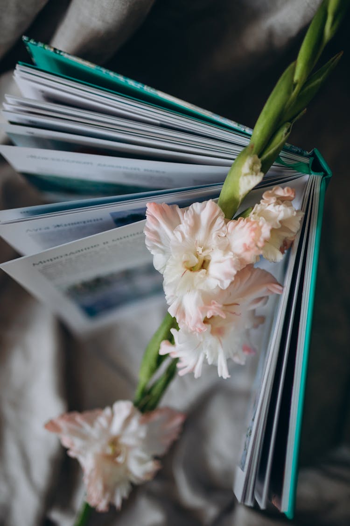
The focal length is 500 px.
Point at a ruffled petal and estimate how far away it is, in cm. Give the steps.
Pixel: (161, 231)
Edges: (157, 270), (164, 203)
Size in the image = sqrt((164 - 157)^2 + (270 - 203)^2) = 67 px
Physical size ≈ 3.2 cm
Distance = focal length * physical size / size in the image = 500 * 3.2 / 67 = 23.9 cm
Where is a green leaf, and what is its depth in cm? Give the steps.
Pixel: (154, 356)
Edges: (135, 405), (169, 314)
Size in the image = sqrt((169 - 135)^2 + (405 - 314)^2) = 97 px
Physical size ≈ 5.6 cm
Distance = focal length * physical size / size in the image = 500 * 5.6 / 97 = 28.9 cm
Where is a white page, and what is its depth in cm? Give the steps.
Pixel: (299, 356)
Edges: (283, 510), (317, 179)
Size in the image = sqrt((317 - 283)^2 + (510 - 179)^2) = 333 px
Physical size ≈ 16.7 cm
Distance = focal length * physical size / size in the image = 500 * 16.7 / 333 = 25.1 cm
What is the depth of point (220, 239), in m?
0.232
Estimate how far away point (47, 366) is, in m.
0.377
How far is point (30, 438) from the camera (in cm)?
36.2
